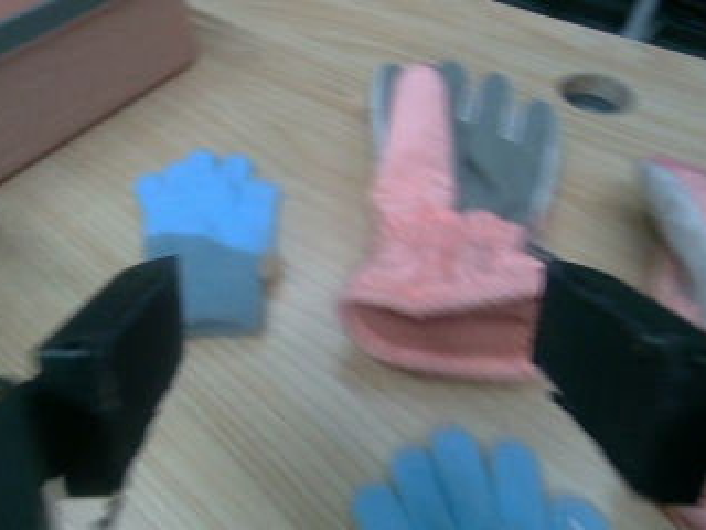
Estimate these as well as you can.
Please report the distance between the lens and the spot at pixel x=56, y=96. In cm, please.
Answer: 29.2cm
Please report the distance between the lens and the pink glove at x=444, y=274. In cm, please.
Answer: 20.0cm
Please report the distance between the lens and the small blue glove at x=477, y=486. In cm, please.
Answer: 18.9cm
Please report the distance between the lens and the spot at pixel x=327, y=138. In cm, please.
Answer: 32.3cm
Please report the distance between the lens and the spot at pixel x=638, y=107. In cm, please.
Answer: 34.3cm
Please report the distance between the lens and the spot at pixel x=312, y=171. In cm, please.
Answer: 30.3cm
